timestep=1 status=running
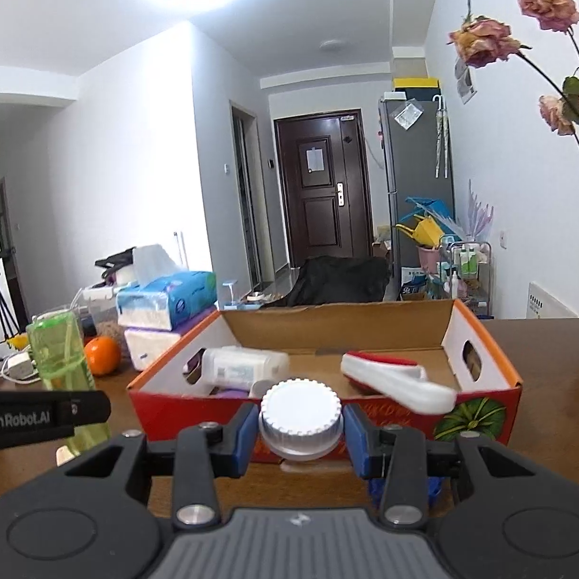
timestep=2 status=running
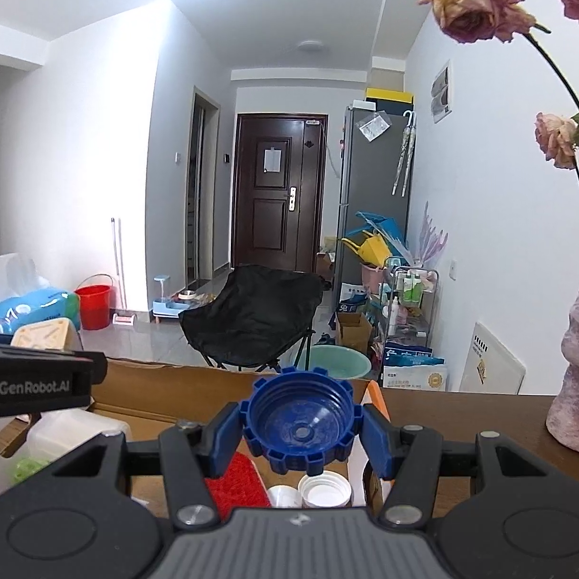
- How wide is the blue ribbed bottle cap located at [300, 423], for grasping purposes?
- Approx. 4.4 centimetres
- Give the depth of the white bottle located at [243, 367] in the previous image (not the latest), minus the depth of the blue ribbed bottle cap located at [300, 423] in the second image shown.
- 22.2 centimetres
